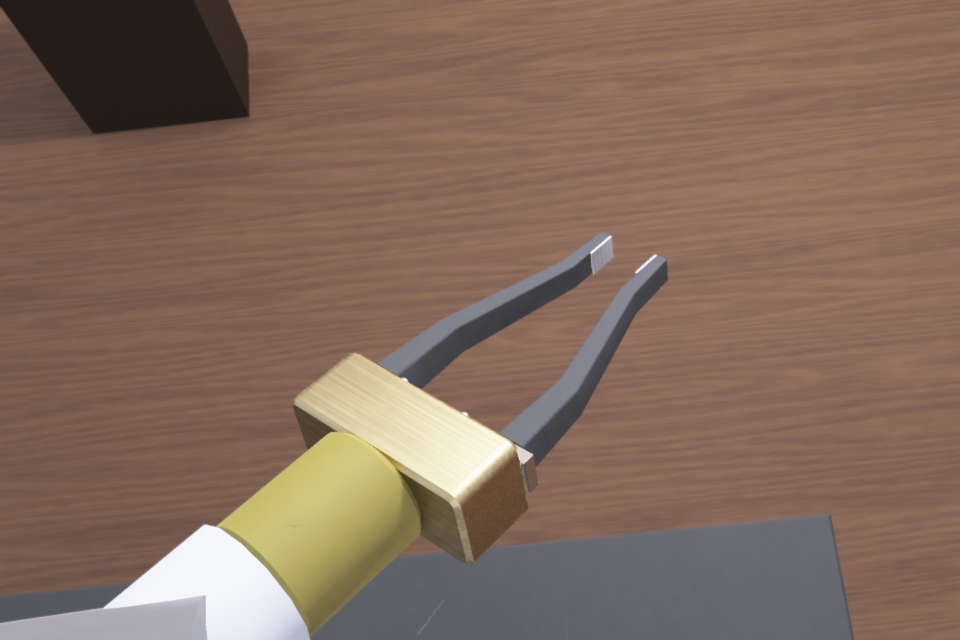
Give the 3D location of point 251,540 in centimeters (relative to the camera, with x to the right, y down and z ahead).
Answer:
(-8.1, 7.8, 44.5)

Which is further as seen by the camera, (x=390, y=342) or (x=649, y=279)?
(x=390, y=342)

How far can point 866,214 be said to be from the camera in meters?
1.72

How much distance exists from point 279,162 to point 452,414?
137.8 centimetres

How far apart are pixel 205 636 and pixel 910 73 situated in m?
1.61

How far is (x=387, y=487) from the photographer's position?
0.47 m

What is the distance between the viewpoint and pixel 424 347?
53.6 cm

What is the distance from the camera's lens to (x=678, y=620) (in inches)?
29.72

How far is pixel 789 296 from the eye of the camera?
1684 mm

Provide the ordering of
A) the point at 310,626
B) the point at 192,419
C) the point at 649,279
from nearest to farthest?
the point at 310,626 < the point at 649,279 < the point at 192,419

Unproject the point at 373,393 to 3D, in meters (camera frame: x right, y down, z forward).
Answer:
(-0.043, 0.029, 0.502)

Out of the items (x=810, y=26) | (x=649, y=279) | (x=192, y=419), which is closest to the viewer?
(x=649, y=279)

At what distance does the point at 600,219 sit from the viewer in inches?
68.62

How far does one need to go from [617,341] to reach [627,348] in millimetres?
1145

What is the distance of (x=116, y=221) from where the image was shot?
5.888ft

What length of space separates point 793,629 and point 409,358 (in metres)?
0.35

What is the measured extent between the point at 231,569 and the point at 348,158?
55.54 inches

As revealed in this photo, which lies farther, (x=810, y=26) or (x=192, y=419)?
(x=810, y=26)

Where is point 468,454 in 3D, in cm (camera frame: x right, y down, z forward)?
(-0.4, 5.1, 46.9)

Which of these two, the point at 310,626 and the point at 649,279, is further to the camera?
the point at 649,279

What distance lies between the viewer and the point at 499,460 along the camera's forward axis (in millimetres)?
467

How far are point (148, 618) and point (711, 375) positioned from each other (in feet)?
4.29

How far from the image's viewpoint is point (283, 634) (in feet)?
1.44
